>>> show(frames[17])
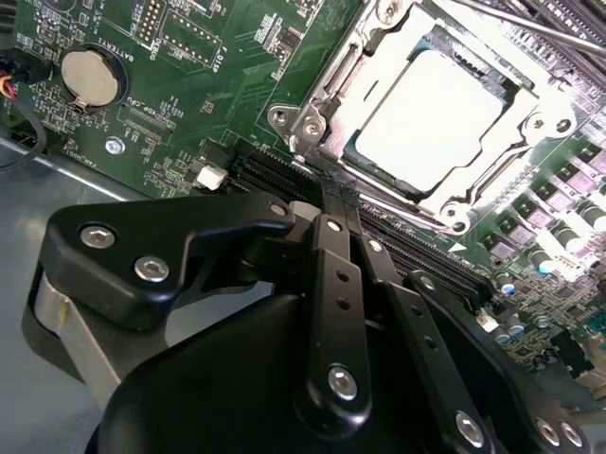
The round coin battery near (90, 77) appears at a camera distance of 134 mm.
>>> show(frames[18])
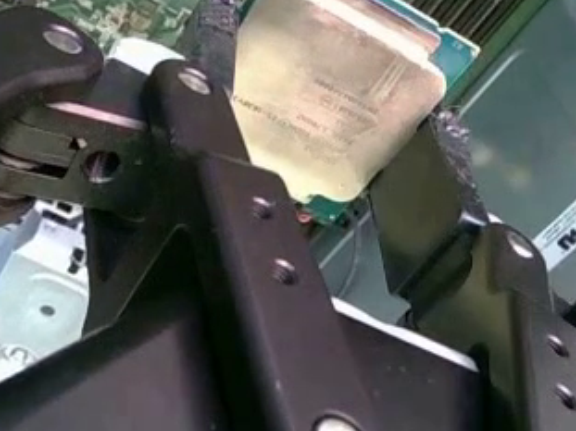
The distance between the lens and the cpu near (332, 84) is 142 mm.
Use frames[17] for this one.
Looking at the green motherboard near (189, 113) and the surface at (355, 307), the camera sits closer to the surface at (355, 307).
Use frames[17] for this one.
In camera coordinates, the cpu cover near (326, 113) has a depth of 140 mm.
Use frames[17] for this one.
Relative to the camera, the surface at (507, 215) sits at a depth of 166 mm.
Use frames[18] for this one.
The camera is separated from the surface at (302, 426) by 63 mm.
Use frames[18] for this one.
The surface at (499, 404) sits 88 mm from the camera.
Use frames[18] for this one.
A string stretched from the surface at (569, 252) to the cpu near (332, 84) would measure 127 mm.
